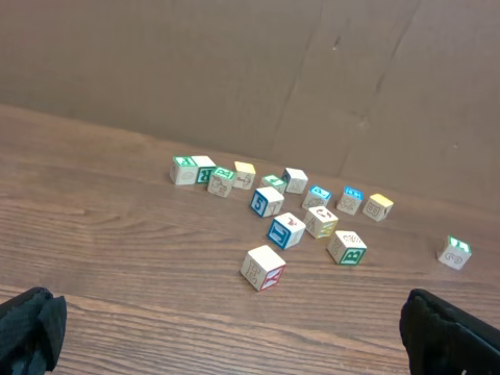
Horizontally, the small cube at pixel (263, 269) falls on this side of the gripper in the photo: right
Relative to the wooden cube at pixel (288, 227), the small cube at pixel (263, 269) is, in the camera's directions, 39 mm left, 33 mm down and 73 mm back.
